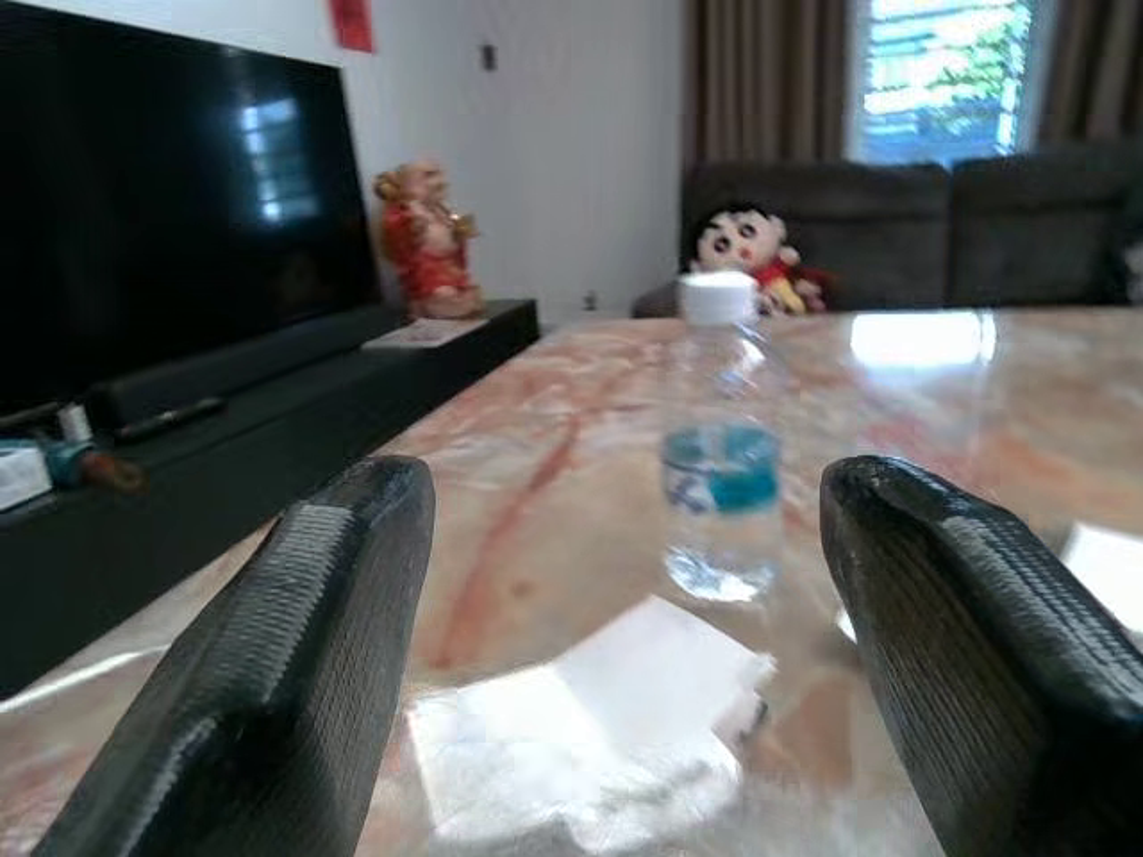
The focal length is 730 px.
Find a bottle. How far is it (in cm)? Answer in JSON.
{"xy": [720, 454], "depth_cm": 28.5}
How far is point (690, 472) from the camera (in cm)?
29.1
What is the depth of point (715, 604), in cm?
30.8
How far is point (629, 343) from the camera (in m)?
0.796
